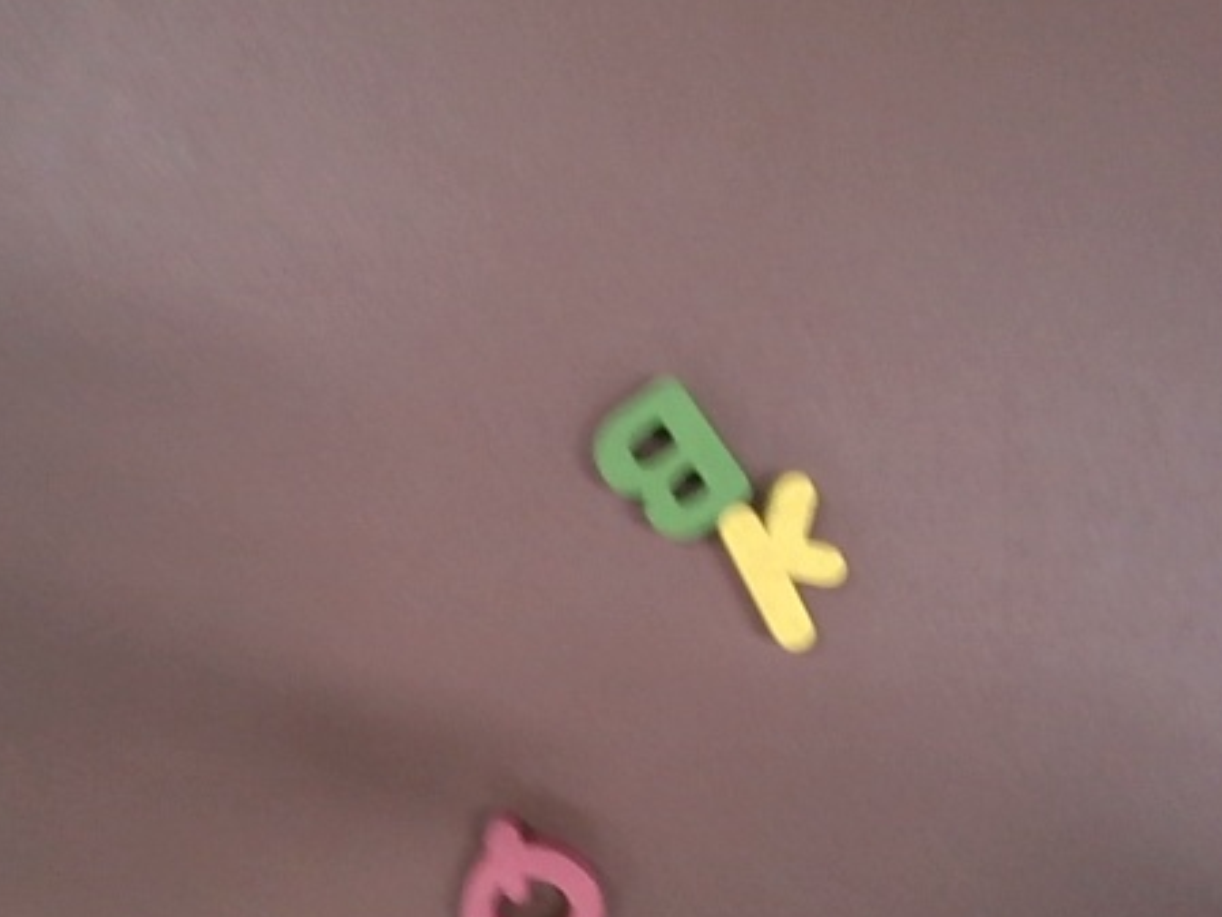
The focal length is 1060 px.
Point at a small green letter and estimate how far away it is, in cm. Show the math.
Location: (665, 458)
Endpoints: (623, 406), (715, 525)
Size in the image = sqrt((715 - 623)**2 + (525 - 406)**2) = 150 px
True size ~ 3.2 cm
Distance = focal length * true size / size in the image = 1060 * 3.2 / 150 = 22.6 cm
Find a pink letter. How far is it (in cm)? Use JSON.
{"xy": [513, 861], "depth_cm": 24.0}
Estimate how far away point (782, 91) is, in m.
0.218
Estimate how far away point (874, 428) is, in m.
0.228
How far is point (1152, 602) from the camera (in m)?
0.230
